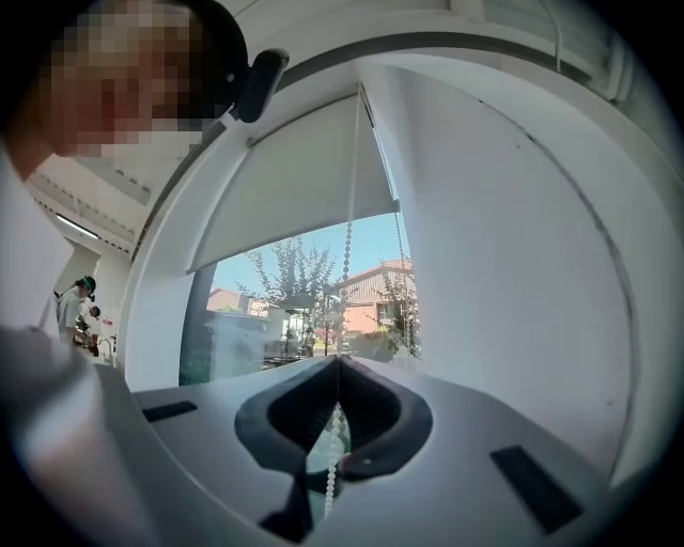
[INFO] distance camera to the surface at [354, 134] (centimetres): 40.7
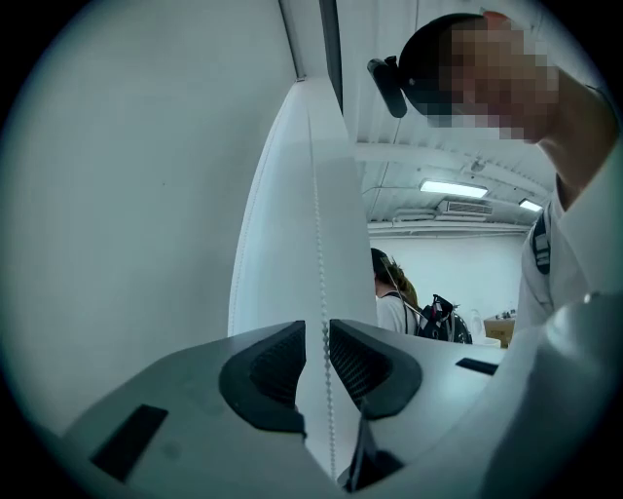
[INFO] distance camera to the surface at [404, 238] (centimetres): 260.5
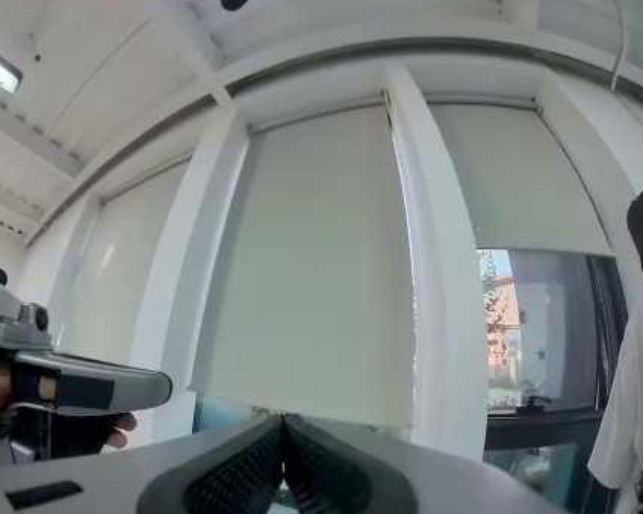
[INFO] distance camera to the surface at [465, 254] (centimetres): 47.5
